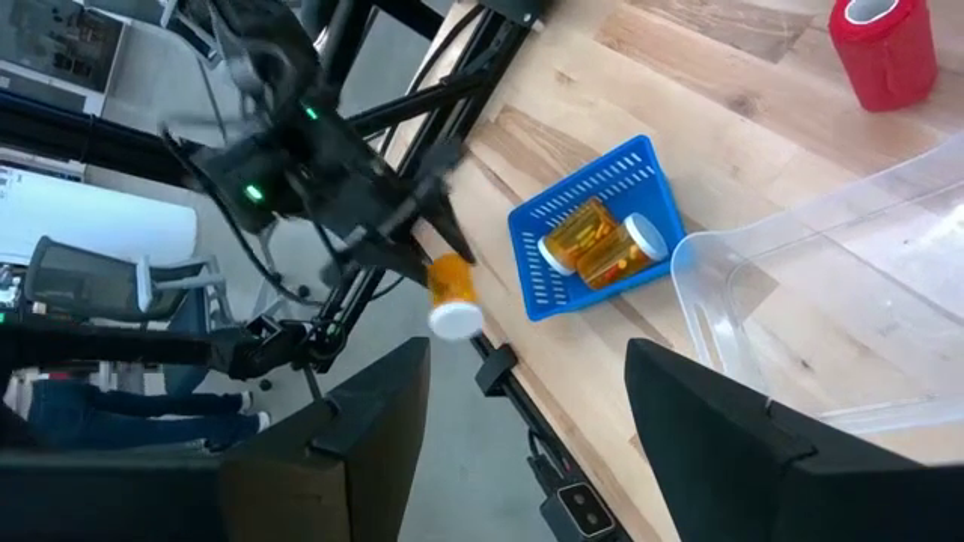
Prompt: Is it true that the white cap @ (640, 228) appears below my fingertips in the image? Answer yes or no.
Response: no

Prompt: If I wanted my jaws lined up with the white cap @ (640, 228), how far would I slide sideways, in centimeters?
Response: 11.7 cm to the right

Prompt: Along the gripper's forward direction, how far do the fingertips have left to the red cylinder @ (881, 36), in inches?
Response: 7.4 in

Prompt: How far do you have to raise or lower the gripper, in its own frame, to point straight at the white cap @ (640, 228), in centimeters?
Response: 4.9 cm down

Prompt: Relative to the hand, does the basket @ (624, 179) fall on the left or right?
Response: right

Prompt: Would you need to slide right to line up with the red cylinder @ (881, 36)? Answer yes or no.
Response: yes

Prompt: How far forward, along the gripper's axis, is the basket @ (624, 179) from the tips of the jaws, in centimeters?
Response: 34.4 cm

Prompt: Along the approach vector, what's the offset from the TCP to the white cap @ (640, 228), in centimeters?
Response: 28.8 cm

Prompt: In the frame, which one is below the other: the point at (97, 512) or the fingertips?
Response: the point at (97, 512)

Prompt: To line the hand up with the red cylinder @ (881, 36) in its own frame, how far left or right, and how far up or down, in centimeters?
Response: 19.9 cm to the right, 8.3 cm up

